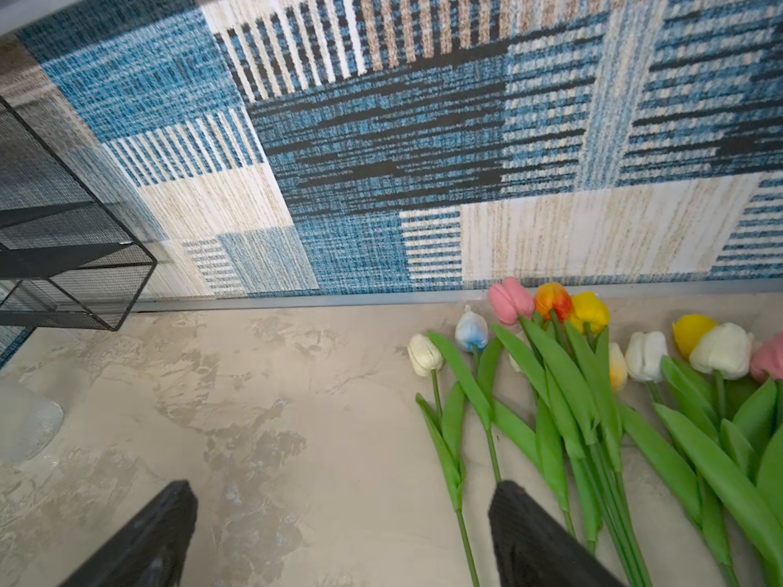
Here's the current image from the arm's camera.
Operator: If the blue-white tulip at pixel column 473, row 330 and the cream-white tulip at pixel column 721, row 352 swapped places, on which side of the blue-white tulip at pixel column 473, row 330 would the cream-white tulip at pixel column 721, row 352 then be in the image, right or left?
Robot: left
Operator: After mirroring the image left-to-right, would the cream-white tulip at pixel column 721, row 352 sit to the right or left of the blue-white tulip at pixel column 473, row 330?
Robot: left
Operator: Suppose the image were accidentally flipped left-to-right. On which side of centre would the flower at pixel column 649, row 347 then be, right or left?
Robot: left
Operator: If a grasp were aimed at the exact centre of this view, on which side of the flower at pixel column 649, row 347 would the gripper close, right or left?
Robot: left
